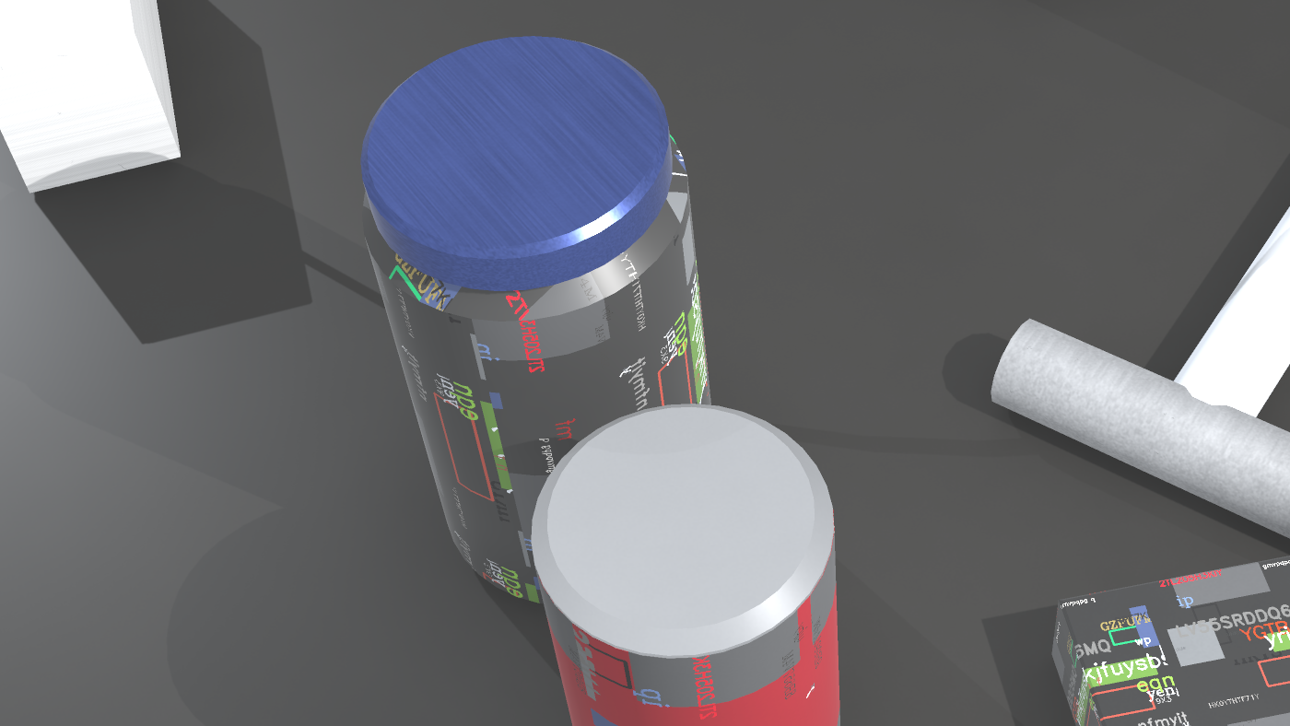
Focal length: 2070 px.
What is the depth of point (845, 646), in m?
0.564
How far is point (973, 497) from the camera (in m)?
0.591
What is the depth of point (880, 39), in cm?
71.2
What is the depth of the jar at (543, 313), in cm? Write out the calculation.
Actual span ≈ 7.6 cm
Edges: (399, 355), (697, 269)
Apparent span = √((697 − 399)² + (355 − 269)²) = 310 px
Depth = focal length × actual span / apparent span = 2070 × 7.6 / 310 = 50.7 cm
